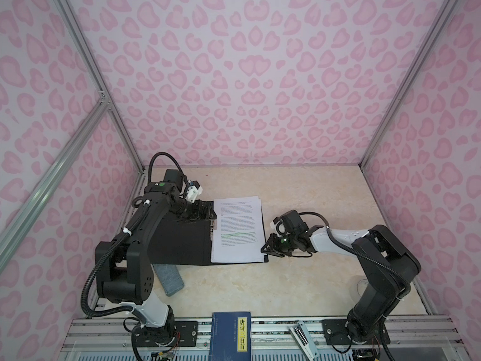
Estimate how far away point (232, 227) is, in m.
0.997
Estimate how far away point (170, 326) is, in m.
0.664
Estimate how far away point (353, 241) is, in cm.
53.6
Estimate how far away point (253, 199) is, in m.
1.086
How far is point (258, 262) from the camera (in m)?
0.894
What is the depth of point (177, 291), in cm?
82.7
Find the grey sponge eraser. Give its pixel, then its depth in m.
(172, 283), 0.826 m
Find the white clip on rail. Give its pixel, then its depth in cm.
(298, 329), 73.7 cm
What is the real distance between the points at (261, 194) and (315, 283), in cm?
44.6
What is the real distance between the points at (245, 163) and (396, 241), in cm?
83.8
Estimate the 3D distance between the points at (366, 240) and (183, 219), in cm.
53.8
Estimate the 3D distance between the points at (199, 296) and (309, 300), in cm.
39.0
